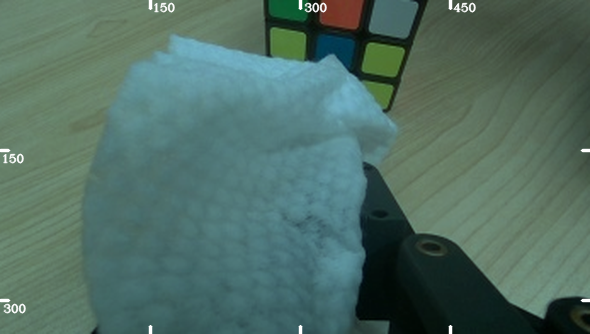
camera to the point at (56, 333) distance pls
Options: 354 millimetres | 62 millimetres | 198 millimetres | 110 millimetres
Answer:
110 millimetres
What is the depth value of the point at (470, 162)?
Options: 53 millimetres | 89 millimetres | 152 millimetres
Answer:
152 millimetres
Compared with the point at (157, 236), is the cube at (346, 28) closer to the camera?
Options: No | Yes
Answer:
No
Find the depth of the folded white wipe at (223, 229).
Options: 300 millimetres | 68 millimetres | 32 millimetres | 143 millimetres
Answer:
68 millimetres
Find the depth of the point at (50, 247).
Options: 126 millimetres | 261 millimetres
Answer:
126 millimetres
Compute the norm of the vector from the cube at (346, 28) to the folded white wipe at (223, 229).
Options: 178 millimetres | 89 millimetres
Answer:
89 millimetres
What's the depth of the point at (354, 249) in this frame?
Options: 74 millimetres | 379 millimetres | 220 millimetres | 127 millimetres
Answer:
74 millimetres
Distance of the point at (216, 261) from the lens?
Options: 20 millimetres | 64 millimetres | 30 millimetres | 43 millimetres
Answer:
64 millimetres
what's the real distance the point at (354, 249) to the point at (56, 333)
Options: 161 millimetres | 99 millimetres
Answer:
99 millimetres
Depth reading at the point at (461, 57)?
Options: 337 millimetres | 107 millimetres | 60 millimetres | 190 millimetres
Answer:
190 millimetres
